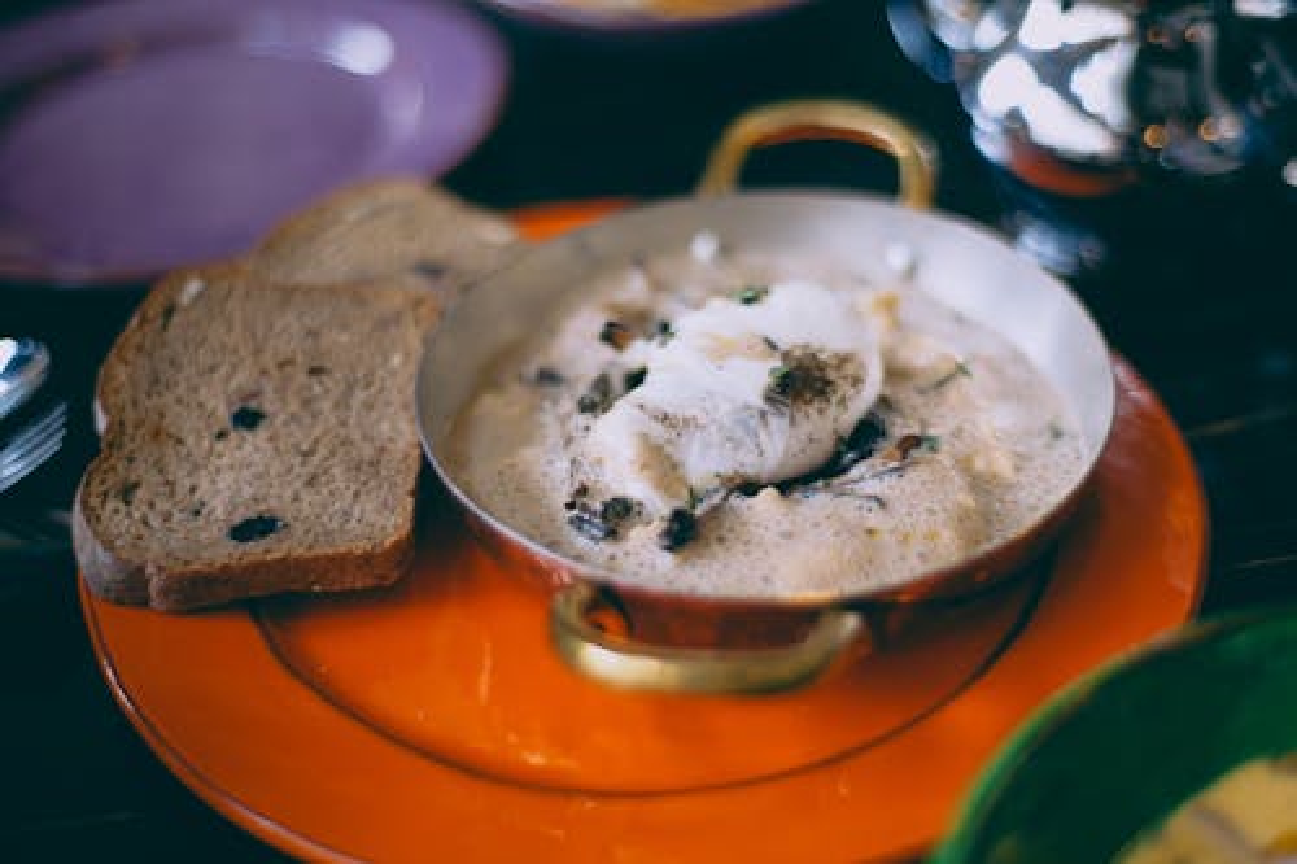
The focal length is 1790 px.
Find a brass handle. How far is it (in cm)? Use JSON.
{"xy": [693, 660], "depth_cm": 35.4}
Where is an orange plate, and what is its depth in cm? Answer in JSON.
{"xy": [603, 758], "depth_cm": 39.0}
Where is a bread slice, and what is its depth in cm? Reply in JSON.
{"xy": [255, 442], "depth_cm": 45.9}
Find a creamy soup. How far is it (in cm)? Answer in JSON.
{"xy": [761, 432], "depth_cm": 42.2}
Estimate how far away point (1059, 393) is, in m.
0.461
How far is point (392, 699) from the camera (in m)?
0.407
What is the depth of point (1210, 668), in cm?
33.0
